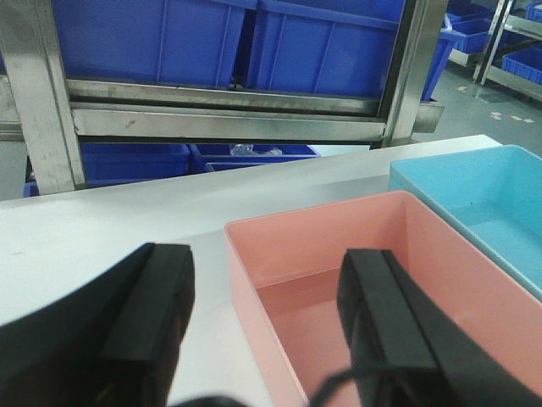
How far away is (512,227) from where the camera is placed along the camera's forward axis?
63.5 centimetres

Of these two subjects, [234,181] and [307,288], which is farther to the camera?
[234,181]

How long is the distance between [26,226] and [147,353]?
535mm

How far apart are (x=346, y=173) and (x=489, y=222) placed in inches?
9.23

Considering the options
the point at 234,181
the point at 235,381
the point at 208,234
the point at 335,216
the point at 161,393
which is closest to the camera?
the point at 161,393

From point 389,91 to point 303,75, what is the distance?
165 millimetres

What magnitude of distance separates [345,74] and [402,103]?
0.119 m

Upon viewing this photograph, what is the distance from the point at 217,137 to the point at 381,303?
0.610 m

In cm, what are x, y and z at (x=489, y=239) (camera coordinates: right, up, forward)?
(32.8, -7.7, 61.3)

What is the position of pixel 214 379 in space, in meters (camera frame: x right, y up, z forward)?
(-0.043, -0.178, 0.390)

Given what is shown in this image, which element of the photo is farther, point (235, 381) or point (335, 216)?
point (335, 216)

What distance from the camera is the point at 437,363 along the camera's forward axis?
0.229 feet

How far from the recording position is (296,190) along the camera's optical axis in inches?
27.21

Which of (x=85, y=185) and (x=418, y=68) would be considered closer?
(x=85, y=185)

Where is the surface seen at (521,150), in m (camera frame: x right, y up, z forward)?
(0.392, 0.054, 0.642)

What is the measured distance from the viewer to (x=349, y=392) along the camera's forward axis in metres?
0.386

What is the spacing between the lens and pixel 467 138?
0.903 m

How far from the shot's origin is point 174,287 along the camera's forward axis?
0.309ft

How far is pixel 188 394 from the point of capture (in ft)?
1.237

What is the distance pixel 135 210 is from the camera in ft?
1.920

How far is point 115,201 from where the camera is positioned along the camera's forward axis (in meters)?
0.599

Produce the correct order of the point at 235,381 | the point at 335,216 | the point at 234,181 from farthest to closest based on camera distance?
the point at 234,181 > the point at 335,216 > the point at 235,381

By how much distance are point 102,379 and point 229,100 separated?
2.138ft
